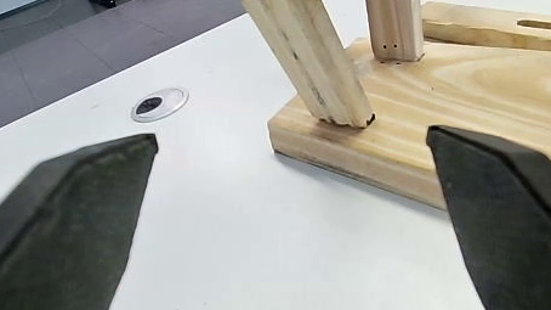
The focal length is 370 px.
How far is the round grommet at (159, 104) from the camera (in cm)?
37.6
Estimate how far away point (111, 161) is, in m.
0.075
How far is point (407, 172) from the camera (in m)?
0.203
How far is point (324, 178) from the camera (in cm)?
24.5
